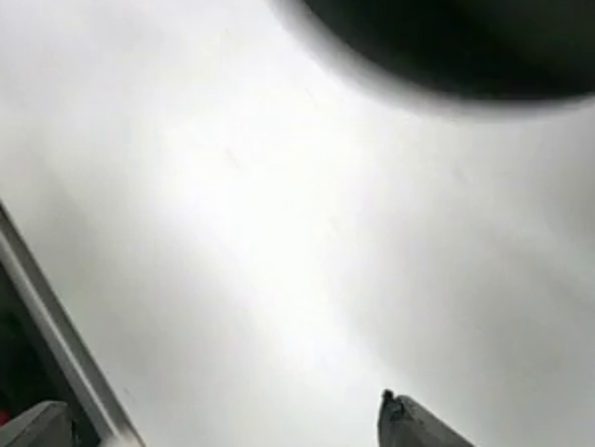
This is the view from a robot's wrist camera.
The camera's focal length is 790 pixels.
[request] Determine the distance from the spot at <424, 380> to the spot at <16, 320>.
A. 184.6 centimeters
B. 47.2 centimeters
C. 23.9 centimeters
D. 93.3 centimeters
[reply] C. 23.9 centimeters
[request] How far into the scene is the spot at <594, 344>, counting from the camera?
A. 22.8 centimeters
B. 47.3 centimeters
[reply] A. 22.8 centimeters
[request] Tell me the distance between the spot at <594, 344> and the spot at <120, 40>.
A. 16.6 centimeters
B. 31.5 centimeters
[reply] B. 31.5 centimeters
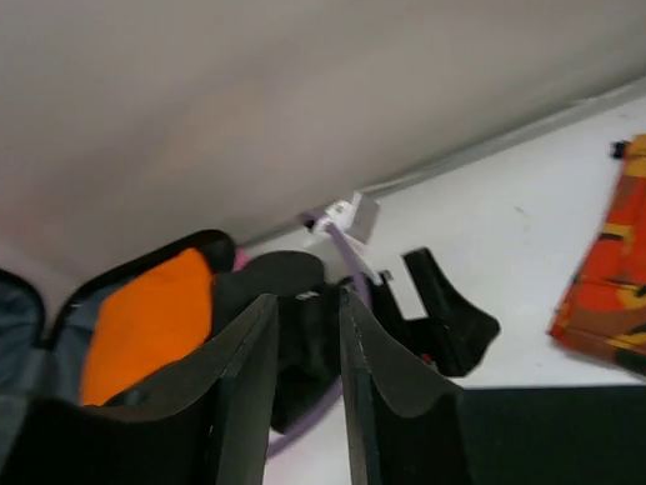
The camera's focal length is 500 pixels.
[request] Determine the distance from the spot at <452, 243> to the spot at <614, 454>.
A. 123.7 centimeters
B. 62.2 centimeters
C. 31.3 centimeters
[reply] B. 62.2 centimeters
[request] How far into the scene is the spot at <452, 243>, counting from the camera?
A. 63.5 centimeters
B. 104.5 centimeters
[reply] A. 63.5 centimeters
[request] Tell me the distance between the spot at <308, 278> and the spot at <21, 244>.
A. 45.0 centimeters
B. 84.4 centimeters
[reply] B. 84.4 centimeters
